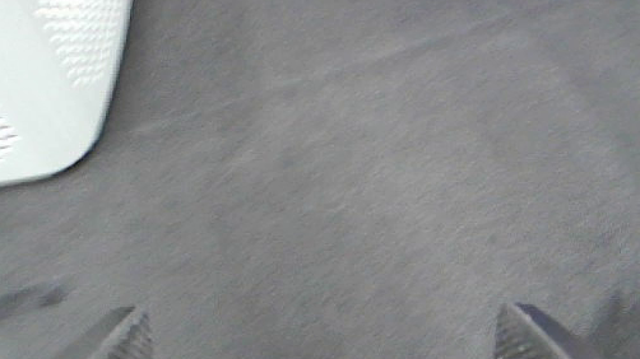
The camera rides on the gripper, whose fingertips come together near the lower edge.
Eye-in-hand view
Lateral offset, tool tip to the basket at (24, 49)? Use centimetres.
16.6 cm to the left
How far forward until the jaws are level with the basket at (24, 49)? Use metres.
0.268 m
